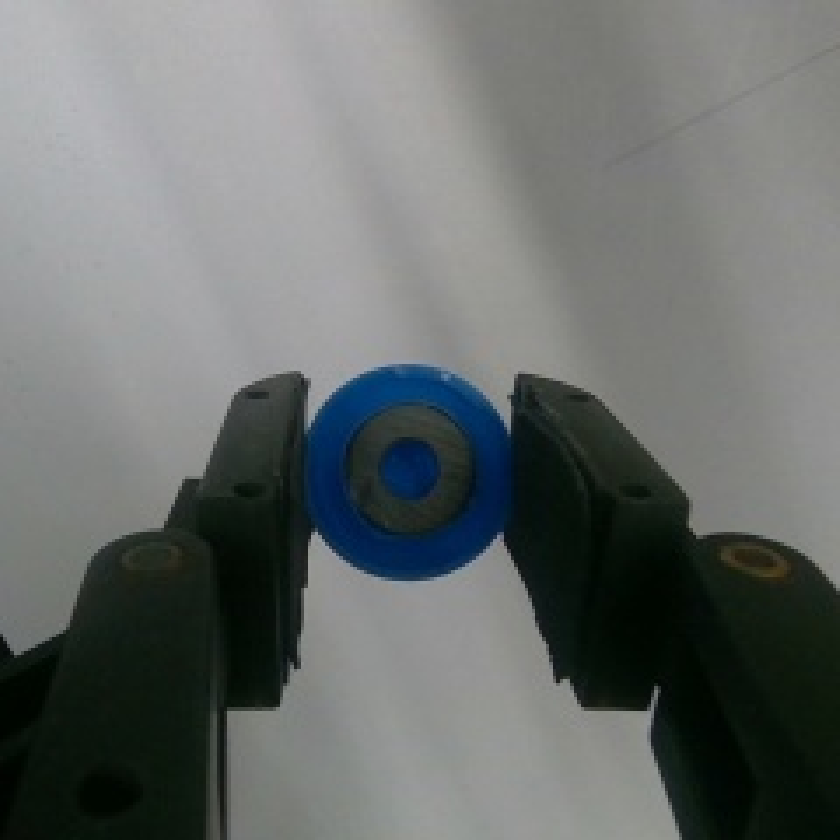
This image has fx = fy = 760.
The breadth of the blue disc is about 2.4 cm.
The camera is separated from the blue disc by 8.9 cm.
